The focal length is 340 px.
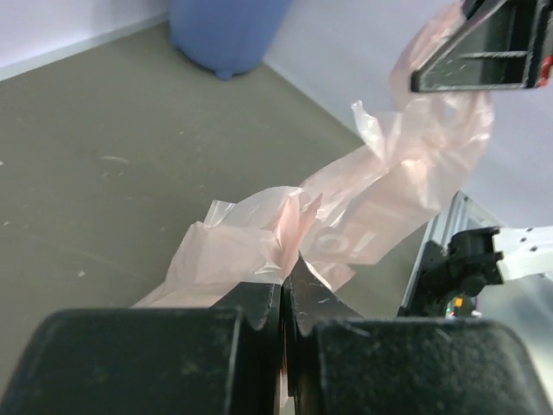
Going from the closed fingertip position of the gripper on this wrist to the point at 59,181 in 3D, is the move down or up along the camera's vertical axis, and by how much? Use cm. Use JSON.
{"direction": "up", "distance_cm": 5.4}

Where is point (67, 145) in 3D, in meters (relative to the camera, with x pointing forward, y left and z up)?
(0.483, 0.308, 0.090)

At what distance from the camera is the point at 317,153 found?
2.251 feet

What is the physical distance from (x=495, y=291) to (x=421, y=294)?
217mm

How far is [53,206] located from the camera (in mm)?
431

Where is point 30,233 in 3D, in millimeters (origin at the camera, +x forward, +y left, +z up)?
(405, 304, -31)

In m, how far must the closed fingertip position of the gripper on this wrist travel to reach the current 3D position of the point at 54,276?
0.366

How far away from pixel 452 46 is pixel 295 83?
580mm

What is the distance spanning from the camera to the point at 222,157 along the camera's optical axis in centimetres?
58.3

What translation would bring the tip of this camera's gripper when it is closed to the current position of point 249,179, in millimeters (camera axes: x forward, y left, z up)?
(432, 55, 68)

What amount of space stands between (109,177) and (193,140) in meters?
0.153

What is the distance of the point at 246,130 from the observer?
2.100 feet

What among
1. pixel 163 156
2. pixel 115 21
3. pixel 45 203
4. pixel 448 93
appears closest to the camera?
pixel 448 93

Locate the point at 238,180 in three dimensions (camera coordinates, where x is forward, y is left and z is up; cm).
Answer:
(57.2, 7.1, 4.7)

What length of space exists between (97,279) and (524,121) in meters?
0.794

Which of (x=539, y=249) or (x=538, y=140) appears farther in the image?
(x=538, y=140)

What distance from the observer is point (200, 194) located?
52.7 cm

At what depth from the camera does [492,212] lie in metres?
0.821

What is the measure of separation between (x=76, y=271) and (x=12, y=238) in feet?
0.269

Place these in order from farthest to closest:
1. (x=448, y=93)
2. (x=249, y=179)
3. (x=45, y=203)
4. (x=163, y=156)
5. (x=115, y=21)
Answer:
(x=115, y=21) → (x=249, y=179) → (x=163, y=156) → (x=45, y=203) → (x=448, y=93)

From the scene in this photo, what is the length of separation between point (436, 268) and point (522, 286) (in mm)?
295

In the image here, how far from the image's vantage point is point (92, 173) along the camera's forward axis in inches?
18.72

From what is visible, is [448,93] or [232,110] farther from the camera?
[232,110]

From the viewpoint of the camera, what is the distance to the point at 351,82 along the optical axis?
75.7cm

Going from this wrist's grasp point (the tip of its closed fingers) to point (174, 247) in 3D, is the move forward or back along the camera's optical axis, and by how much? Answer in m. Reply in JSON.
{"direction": "forward", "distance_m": 0.318}

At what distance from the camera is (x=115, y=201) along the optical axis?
468mm

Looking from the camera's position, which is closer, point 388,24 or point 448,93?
point 448,93
